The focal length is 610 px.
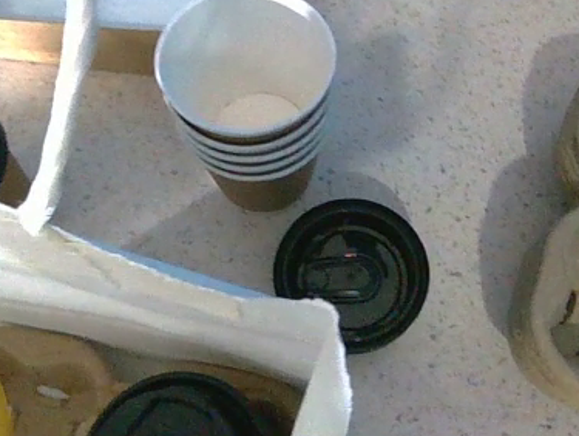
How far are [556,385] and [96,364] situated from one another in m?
0.24

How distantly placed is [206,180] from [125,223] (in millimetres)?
62

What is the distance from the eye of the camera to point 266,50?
0.34m

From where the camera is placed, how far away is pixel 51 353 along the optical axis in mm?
340

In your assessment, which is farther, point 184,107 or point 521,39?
point 521,39

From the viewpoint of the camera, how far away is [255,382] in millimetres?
313

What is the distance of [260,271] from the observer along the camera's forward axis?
39.9 cm

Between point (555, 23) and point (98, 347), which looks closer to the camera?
point (98, 347)

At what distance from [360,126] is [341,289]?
13.1 cm

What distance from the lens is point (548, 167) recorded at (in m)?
0.42

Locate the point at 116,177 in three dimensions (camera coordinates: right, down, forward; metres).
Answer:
(-0.122, -0.029, 0.427)

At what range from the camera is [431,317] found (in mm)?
385

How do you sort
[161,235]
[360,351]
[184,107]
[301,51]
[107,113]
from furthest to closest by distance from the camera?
[107,113] → [161,235] → [360,351] → [301,51] → [184,107]

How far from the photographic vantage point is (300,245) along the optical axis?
367 mm

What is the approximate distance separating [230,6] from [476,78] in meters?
0.22

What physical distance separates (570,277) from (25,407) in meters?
0.30

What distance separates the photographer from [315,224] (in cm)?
36.7

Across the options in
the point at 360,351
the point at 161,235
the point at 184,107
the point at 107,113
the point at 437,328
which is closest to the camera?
the point at 184,107

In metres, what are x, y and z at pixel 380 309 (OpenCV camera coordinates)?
(0.054, 0.054, 0.363)

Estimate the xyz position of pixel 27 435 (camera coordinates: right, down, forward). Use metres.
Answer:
(-0.142, 0.117, 0.334)

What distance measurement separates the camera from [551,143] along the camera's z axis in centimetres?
42.6

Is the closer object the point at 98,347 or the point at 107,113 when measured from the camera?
the point at 98,347

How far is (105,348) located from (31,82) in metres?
0.23
